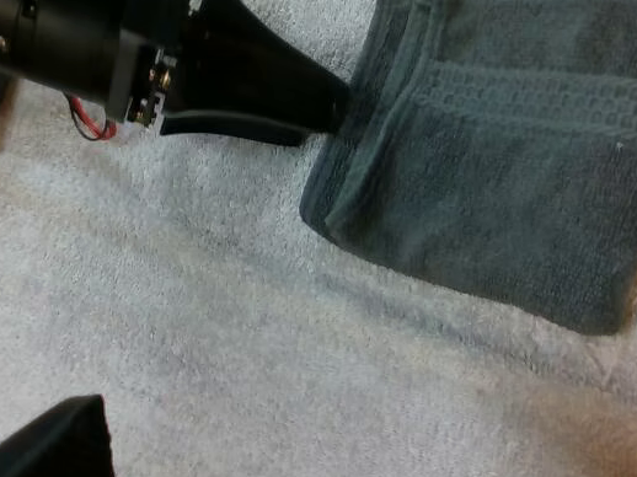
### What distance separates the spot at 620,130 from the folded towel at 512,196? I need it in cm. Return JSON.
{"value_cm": 5.2}

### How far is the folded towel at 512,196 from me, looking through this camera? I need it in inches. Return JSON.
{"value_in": 13.1}

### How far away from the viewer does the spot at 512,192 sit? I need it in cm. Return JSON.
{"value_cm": 33.3}

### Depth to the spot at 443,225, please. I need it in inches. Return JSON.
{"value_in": 13.6}

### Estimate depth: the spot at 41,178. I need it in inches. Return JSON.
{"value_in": 18.4}

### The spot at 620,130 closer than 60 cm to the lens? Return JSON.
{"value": true}

